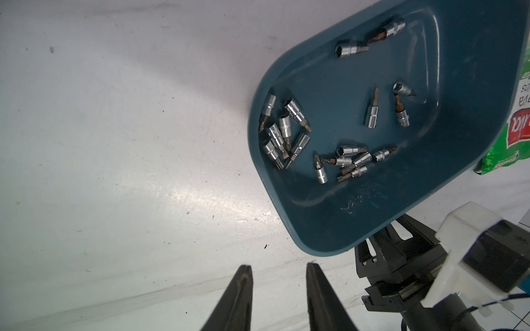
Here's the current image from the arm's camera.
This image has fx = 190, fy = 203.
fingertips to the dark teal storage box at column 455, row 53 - 10.5 inches.
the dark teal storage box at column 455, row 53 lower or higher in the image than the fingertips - Higher.
